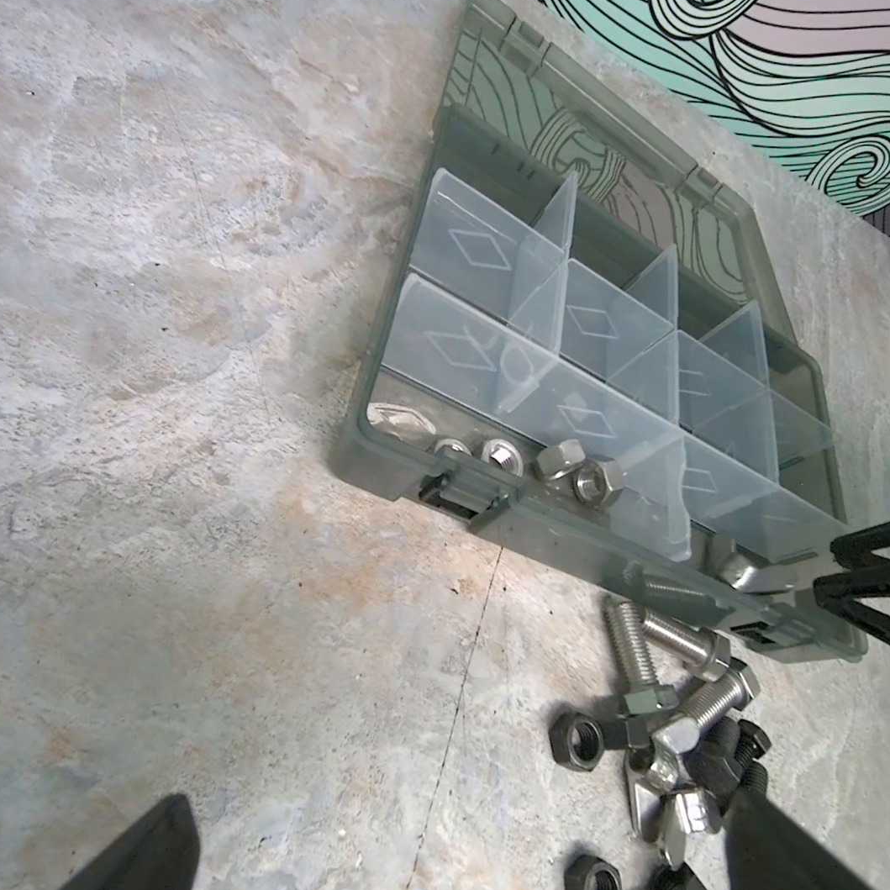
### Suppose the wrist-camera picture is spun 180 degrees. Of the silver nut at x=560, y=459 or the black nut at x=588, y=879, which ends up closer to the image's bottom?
the silver nut

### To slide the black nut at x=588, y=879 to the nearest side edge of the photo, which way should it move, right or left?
right

